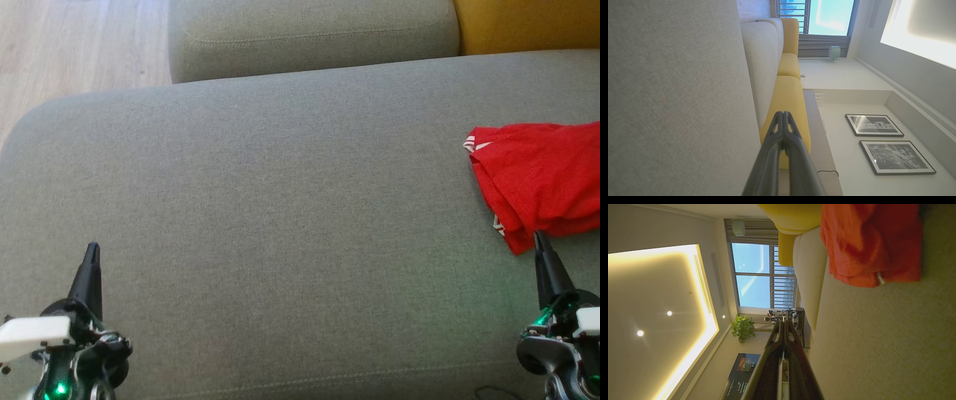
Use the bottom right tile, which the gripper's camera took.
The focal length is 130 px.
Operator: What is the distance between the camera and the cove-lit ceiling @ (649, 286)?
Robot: 1.95 m.
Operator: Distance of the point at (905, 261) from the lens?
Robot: 0.12 m.
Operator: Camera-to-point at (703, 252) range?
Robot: 2.97 m.
